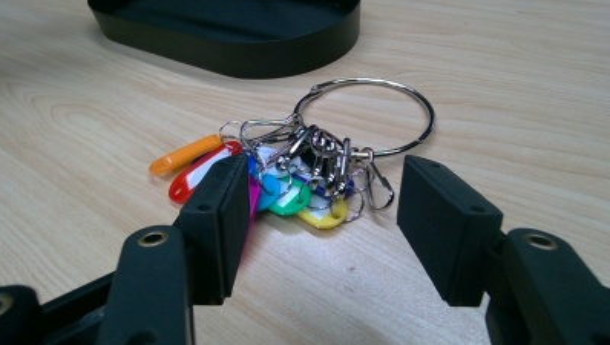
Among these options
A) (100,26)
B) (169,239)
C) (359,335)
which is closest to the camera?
(169,239)

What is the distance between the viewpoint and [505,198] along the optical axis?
6.44 inches

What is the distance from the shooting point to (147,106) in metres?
0.242

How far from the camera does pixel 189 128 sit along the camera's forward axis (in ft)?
0.721

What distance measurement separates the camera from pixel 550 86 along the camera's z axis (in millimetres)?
221

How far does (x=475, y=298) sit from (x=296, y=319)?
75 mm

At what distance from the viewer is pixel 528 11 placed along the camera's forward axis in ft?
0.976

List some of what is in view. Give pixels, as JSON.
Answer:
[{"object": "tray", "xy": [235, 34]}, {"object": "key ring", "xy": [368, 115]}]

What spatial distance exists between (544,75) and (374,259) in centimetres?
19.0

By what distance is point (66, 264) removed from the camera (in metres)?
0.156

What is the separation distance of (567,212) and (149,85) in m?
0.282

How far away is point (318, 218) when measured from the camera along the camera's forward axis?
157mm

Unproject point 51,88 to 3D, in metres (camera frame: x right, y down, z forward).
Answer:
(-0.213, -0.071, 0.272)

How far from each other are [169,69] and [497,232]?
0.274m

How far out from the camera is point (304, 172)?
0.558 ft

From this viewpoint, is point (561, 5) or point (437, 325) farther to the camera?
point (561, 5)

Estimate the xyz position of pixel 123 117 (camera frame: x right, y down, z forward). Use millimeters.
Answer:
(-130, -40, 235)
